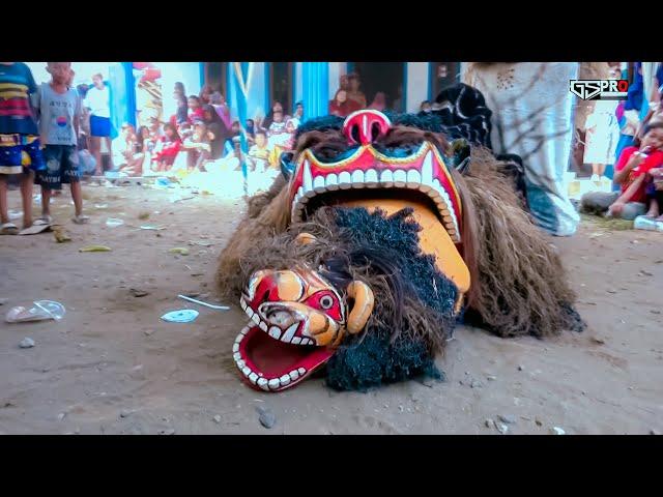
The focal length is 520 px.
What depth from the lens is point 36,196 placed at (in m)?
8.30

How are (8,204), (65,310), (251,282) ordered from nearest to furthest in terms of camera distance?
(251,282) → (65,310) → (8,204)

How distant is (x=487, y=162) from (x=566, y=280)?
0.88 m

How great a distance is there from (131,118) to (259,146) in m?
3.01

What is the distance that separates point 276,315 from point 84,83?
11.1 meters

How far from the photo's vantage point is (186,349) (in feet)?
8.46

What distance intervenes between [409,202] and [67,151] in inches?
192

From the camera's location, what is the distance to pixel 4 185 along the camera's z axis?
5473 millimetres

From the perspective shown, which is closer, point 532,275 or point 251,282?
point 251,282

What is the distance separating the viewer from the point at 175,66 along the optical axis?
11438 mm

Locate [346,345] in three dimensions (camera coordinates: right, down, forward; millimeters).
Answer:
(59, 381, 2051)

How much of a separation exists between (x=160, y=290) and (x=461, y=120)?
239 centimetres

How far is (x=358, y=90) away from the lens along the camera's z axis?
10961 millimetres

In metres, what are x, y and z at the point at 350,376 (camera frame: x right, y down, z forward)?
(0.08, 0.50, 2.05)

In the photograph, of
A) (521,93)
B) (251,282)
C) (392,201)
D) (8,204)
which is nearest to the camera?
(251,282)

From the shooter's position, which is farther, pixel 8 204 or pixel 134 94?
pixel 134 94

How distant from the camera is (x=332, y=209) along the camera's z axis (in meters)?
2.45

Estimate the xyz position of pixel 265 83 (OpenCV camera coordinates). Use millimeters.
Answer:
(-1434, -3602, 11352)

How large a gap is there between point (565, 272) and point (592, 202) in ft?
16.5

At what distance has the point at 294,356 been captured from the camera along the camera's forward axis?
214 centimetres

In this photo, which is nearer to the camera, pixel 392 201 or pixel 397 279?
pixel 397 279

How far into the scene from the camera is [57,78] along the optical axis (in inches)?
227

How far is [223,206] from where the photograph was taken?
7.70 metres
